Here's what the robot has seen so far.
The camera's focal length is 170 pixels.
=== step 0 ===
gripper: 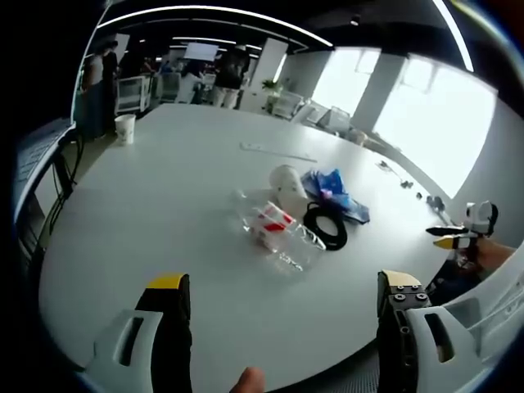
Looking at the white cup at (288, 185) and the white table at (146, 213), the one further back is the white cup.
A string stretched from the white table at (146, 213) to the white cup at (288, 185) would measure 27 centimeters.
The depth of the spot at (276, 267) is 25 centimeters.
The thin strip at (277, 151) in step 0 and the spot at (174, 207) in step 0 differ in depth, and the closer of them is the spot at (174, 207) in step 0.
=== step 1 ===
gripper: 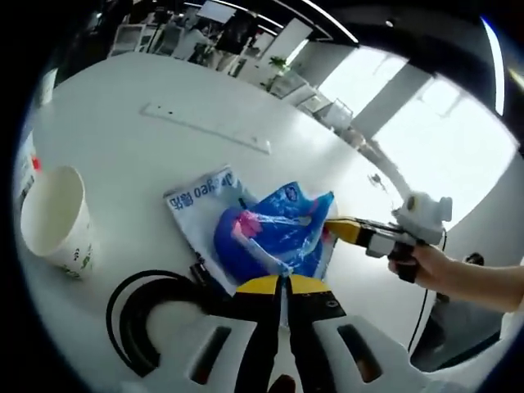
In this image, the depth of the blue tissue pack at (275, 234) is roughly 16 centimeters.
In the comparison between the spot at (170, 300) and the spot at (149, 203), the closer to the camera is the spot at (170, 300).
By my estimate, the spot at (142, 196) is 15 centimeters from the camera.
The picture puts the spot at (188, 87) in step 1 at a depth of 37 centimeters.
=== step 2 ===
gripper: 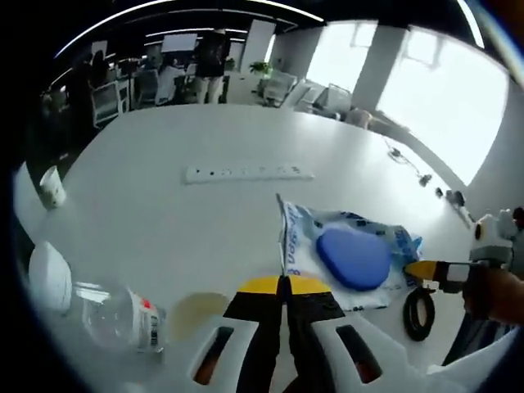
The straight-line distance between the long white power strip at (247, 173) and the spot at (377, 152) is 72 centimeters.
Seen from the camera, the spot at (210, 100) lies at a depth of 208 centimeters.
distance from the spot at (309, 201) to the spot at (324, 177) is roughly 12 centimeters
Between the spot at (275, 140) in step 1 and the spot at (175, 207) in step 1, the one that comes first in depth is the spot at (175, 207) in step 1.
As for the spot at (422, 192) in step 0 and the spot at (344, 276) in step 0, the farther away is the spot at (422, 192) in step 0.
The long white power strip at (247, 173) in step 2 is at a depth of 37 centimeters.
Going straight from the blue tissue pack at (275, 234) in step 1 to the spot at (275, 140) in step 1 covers 33 centimeters.
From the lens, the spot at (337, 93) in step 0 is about 311 centimeters away.
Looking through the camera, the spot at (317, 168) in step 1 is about 47 centimeters away.
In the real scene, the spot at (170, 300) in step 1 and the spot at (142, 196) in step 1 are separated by 12 centimeters, point to point.
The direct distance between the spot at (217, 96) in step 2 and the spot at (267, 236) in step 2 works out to 265 centimeters.
